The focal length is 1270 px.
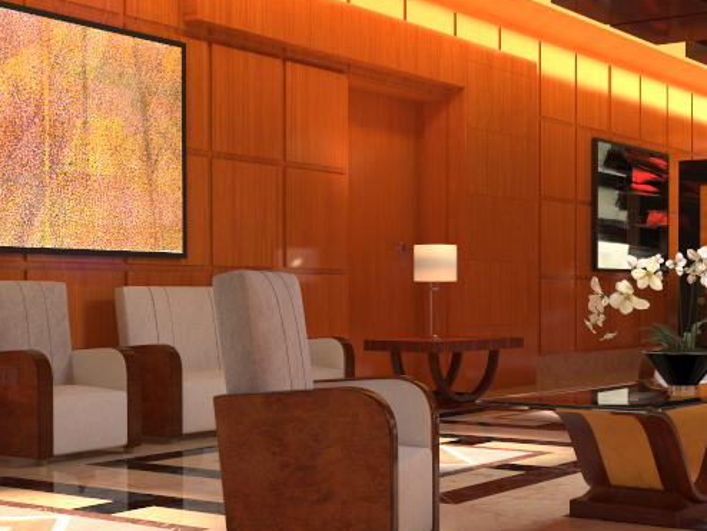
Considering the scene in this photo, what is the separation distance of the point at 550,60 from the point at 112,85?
6064 millimetres

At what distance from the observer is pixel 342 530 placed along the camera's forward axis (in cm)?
381

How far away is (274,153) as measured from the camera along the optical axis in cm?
947

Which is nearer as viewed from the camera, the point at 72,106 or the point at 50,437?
the point at 50,437

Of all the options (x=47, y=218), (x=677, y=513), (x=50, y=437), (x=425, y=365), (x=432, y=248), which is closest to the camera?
(x=677, y=513)

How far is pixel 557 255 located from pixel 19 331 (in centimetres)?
724

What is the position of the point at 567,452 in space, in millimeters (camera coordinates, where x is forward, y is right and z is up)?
(6987, 1192, -1044)

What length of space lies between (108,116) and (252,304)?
14.4ft

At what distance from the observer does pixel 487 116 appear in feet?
38.3

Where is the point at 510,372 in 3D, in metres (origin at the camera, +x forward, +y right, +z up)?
(11.94, 1.49, -1.02)

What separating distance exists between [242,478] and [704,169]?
39.8ft

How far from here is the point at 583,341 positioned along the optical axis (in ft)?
44.3

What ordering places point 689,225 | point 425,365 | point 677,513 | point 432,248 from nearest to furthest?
point 677,513 < point 432,248 < point 425,365 < point 689,225

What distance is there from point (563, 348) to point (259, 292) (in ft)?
30.9

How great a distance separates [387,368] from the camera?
1123 cm

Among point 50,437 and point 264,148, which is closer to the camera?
point 50,437

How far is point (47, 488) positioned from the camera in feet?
19.1

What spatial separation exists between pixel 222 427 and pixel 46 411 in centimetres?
291

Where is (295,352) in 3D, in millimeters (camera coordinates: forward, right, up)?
(4270, -194, -294)

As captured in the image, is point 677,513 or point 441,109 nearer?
point 677,513

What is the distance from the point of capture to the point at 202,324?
8.33 m

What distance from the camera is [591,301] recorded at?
17.5 ft

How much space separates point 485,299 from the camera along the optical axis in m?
11.6
